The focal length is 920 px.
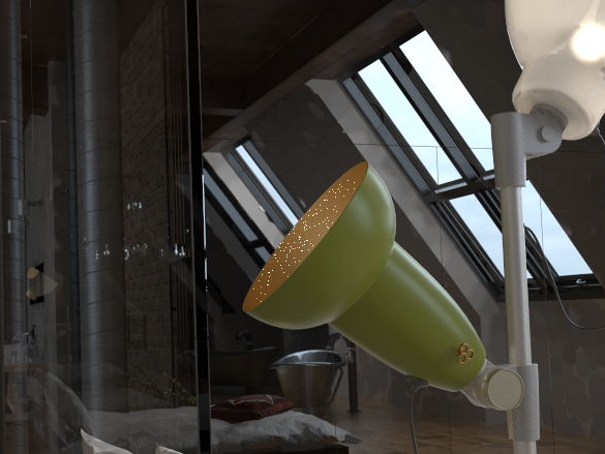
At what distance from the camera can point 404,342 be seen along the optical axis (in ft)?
2.76

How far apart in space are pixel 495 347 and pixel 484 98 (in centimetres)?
140

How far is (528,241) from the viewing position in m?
5.16

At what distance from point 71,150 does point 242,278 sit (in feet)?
10.6

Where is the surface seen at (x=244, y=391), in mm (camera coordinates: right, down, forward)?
(-283, 808, 4497)

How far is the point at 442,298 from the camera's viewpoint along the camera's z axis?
857mm

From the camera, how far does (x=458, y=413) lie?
490cm

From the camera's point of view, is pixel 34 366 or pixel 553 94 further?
pixel 34 366

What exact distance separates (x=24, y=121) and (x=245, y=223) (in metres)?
2.38

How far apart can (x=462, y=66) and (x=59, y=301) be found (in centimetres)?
394

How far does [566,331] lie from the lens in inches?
204

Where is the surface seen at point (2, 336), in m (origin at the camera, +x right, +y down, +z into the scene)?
(-1.27, 0.46, 3.92)

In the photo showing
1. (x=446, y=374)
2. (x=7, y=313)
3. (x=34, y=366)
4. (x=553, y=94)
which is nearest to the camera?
(x=446, y=374)

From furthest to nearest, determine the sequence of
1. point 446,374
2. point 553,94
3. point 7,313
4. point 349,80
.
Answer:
1. point 349,80
2. point 7,313
3. point 553,94
4. point 446,374

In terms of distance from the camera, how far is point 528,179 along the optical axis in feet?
17.1

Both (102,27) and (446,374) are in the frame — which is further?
(102,27)

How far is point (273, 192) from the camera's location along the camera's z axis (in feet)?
15.3

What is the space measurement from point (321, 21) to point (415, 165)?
914mm

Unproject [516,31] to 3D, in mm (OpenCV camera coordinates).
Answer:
(229, -209, 979)

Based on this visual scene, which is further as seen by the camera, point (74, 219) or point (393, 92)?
point (393, 92)

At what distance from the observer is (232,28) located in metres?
4.66

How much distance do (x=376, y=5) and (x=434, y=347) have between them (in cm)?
433

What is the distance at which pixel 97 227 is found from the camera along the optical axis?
1119 millimetres
